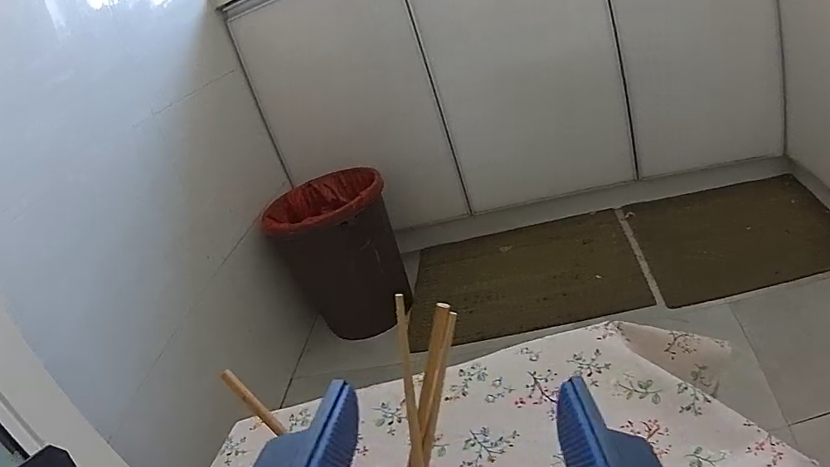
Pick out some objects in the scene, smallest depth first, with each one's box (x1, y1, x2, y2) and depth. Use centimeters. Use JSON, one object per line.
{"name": "brown trash can", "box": [261, 168, 411, 339], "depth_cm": 90.7}
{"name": "green floor mat", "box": [410, 210, 654, 352], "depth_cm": 105.0}

